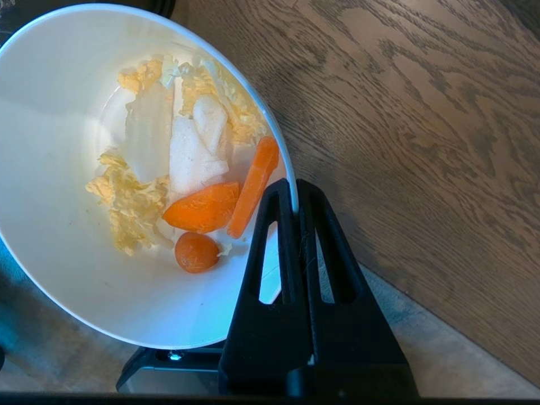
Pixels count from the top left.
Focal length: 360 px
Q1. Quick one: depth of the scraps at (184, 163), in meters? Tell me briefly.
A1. The estimated depth of the scraps at (184, 163) from the camera is 0.153 meters.

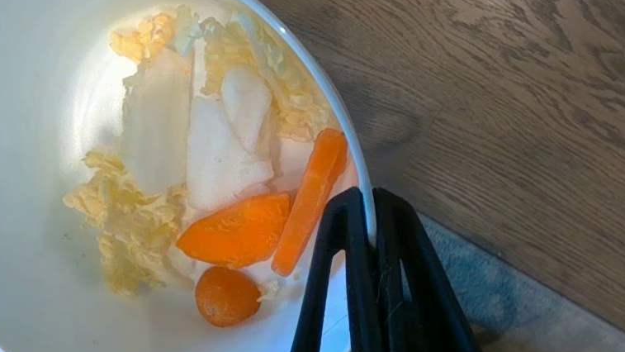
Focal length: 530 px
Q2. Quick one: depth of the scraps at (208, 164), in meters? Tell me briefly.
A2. The estimated depth of the scraps at (208, 164) from the camera is 0.163 meters.

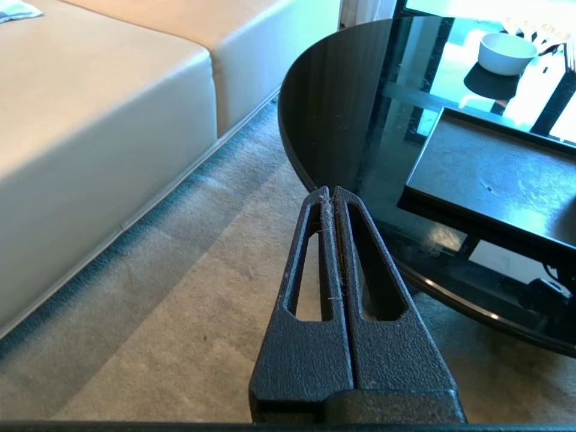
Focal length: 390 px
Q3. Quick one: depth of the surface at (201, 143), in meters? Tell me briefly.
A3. The estimated depth of the surface at (201, 143) from the camera is 1.066 meters.

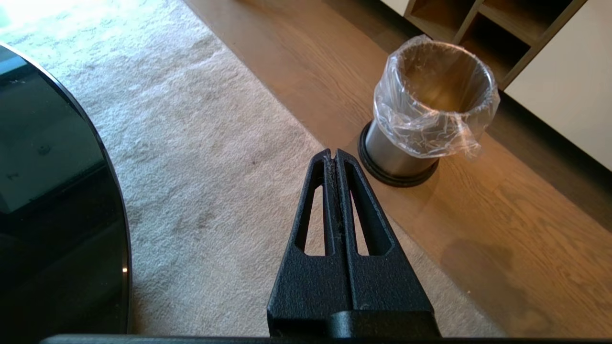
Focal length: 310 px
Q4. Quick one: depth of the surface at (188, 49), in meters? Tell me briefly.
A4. The estimated depth of the surface at (188, 49) from the camera is 1.030 meters.

